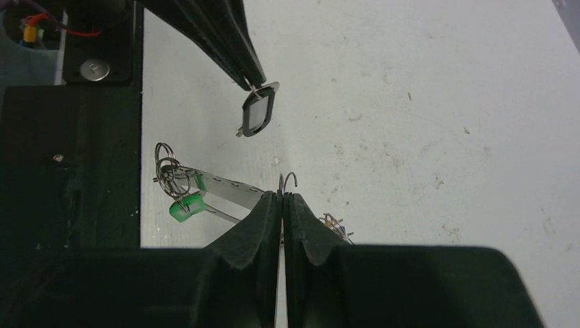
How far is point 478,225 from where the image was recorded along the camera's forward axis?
1.199ft

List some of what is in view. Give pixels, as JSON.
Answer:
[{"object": "keyring", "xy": [226, 186]}]

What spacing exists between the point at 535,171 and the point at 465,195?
12.7cm

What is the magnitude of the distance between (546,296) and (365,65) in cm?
36.3

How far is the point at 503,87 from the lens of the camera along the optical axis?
452 mm

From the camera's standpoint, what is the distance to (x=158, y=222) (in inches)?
11.80

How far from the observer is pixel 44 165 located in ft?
0.971

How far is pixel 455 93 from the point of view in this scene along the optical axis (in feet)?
1.412

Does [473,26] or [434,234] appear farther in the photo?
[473,26]

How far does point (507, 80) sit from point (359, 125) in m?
0.276

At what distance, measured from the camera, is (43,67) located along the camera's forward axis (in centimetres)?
33.0

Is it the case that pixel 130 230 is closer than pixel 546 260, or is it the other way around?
pixel 130 230

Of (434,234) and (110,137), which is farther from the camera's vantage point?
(434,234)

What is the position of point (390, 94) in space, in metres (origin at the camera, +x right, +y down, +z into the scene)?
(0.142, -0.095, 0.408)

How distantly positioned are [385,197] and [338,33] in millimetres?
243

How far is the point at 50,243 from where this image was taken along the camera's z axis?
0.903 feet

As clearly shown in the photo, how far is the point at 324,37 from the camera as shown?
420 millimetres

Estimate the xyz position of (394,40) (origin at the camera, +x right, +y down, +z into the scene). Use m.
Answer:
(0.160, -0.185, 0.443)
